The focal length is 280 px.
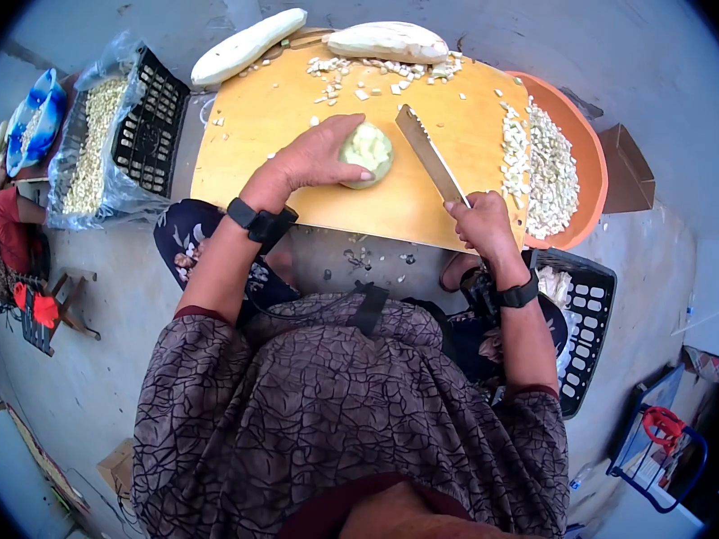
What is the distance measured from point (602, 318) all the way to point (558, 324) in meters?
0.469

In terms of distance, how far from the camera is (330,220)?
1.404 feet

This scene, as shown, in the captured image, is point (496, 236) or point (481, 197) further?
point (481, 197)

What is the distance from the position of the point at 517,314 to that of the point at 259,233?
12.36 inches

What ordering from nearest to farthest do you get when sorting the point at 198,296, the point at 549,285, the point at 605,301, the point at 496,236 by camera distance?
the point at 198,296, the point at 496,236, the point at 605,301, the point at 549,285

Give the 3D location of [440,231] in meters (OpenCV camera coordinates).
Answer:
(0.131, -0.063, 0.434)

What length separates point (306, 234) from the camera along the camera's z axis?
0.724m

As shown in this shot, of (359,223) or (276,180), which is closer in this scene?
(276,180)

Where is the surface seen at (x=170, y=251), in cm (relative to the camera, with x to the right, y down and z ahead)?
(-26.3, -2.6, 32.1)

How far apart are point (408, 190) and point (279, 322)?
280 millimetres

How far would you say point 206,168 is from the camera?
0.402 meters

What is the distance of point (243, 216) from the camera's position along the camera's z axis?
0.271 metres

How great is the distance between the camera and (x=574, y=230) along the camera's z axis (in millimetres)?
618

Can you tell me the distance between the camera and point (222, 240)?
274 mm

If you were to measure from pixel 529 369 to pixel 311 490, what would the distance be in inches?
11.47

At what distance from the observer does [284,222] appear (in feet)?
1.111

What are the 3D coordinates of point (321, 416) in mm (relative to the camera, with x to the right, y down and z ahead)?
(-30, 115, 193)

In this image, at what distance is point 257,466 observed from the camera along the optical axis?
5.47 inches

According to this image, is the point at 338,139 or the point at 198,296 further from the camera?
the point at 338,139

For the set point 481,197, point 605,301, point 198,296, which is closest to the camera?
point 198,296

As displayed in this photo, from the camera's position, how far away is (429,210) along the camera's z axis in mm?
429

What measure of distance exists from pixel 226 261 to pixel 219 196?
0.200m

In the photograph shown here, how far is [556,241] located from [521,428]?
0.564 m
